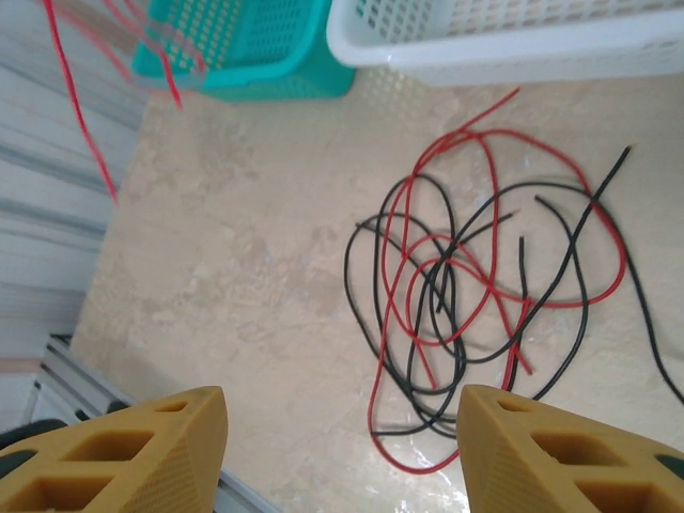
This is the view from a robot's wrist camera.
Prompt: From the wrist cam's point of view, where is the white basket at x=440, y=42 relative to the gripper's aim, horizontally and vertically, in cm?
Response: Right: 5.9 centimeters, up: 7.3 centimeters

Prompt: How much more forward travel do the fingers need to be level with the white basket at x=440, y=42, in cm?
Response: ~21.9 centimeters

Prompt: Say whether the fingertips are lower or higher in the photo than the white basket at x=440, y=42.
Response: Lower

